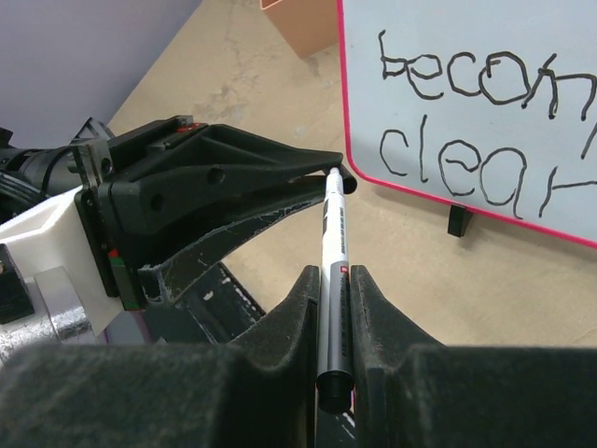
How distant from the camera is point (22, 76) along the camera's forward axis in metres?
0.62

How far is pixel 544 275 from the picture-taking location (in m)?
0.32

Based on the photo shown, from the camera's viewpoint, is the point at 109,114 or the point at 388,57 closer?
the point at 388,57

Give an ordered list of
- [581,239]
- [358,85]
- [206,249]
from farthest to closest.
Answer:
[358,85] > [581,239] > [206,249]

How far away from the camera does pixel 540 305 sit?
317mm

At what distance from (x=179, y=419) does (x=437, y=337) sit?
0.36 m

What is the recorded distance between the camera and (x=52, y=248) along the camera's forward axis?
0.500 feet

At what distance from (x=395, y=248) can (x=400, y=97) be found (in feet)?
0.48

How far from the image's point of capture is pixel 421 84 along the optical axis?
0.31m

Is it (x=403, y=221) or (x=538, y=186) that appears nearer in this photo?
(x=538, y=186)

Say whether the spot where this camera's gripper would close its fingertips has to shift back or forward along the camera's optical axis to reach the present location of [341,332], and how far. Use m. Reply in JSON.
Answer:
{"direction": "back", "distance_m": 0.053}

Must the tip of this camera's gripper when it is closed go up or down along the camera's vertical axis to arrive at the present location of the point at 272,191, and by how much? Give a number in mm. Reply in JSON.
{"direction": "up", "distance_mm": 35}

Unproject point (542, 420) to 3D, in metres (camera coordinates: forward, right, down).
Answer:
(0.029, 0.019, 0.015)

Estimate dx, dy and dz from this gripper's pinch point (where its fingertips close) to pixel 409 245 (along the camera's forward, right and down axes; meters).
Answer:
(0.240, 0.095, 0.004)

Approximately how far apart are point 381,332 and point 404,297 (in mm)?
310

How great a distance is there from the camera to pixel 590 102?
0.784ft

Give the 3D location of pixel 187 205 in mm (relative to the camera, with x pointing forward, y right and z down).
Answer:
(184, -48, -8)

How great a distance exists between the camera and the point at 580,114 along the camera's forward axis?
246 mm

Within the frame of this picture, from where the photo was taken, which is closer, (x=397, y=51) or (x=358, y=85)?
(x=397, y=51)

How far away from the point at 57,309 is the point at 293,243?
33.3 centimetres

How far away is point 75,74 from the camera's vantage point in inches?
26.08

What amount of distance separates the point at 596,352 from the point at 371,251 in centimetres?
37.8

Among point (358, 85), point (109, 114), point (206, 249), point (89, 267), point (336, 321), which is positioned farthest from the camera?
point (109, 114)

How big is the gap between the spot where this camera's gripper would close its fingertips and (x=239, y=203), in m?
0.08

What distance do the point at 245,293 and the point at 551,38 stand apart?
1.220 ft

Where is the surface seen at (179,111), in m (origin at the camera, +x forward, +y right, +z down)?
(0.623, -0.174, -0.166)

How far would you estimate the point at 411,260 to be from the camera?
383 millimetres
